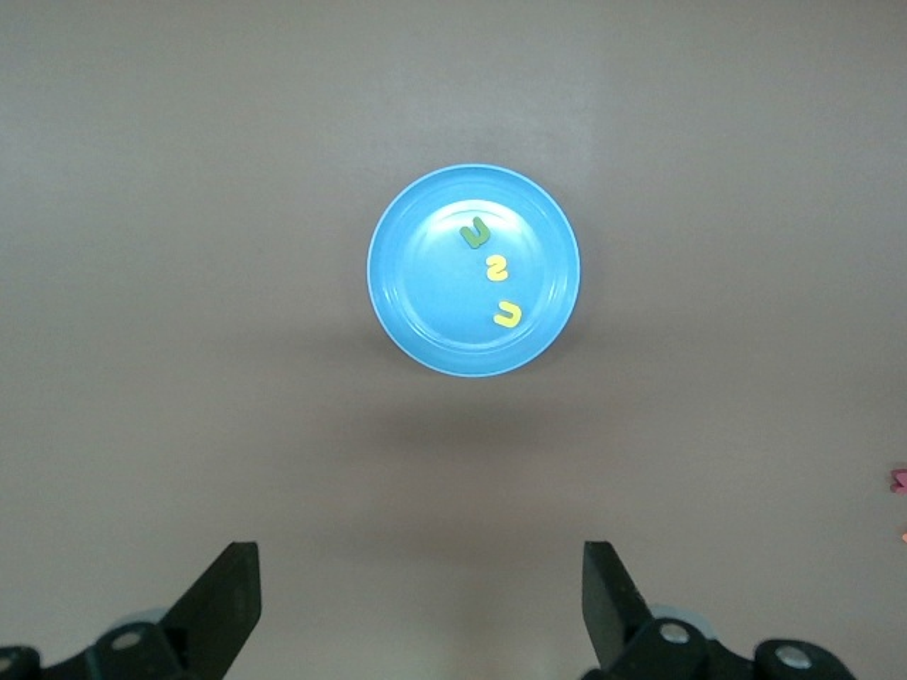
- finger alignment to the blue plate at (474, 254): 2.5 cm to the right, 11.8 cm up
